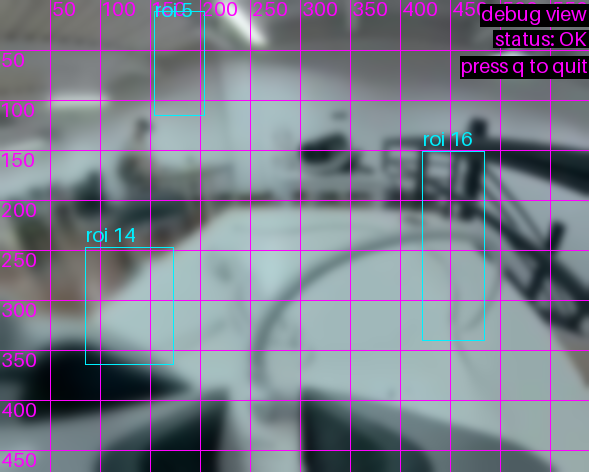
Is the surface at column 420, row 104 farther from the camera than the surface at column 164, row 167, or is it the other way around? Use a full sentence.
Comparing the surface at column 420, row 104 with the surface at column 164, row 167, the object at greater depth is the surface at column 164, row 167.
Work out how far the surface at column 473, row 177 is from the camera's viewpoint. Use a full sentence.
In this image, the depth of the surface at column 473, row 177 is roughly 2.183 metres.
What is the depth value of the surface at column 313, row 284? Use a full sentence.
The surface at column 313, row 284 sits 0.304 metres from the camera.
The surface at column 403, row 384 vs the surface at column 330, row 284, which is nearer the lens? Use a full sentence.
The surface at column 403, row 384 and the surface at column 330, row 284 differ in depth, and the closer of them is the surface at column 403, row 384.
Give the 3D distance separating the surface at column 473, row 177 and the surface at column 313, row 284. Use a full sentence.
The surface at column 313, row 284 lies at a distance from the surface at column 473, row 177 of about 2.754 metres.
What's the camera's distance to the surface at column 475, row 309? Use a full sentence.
The estimated depth of the surface at column 475, row 309 from the camera is 0.240 metres.
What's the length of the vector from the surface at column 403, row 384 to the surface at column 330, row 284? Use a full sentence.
The distance of the surface at column 403, row 384 from the surface at column 330, row 284 is about 0.161 metres.
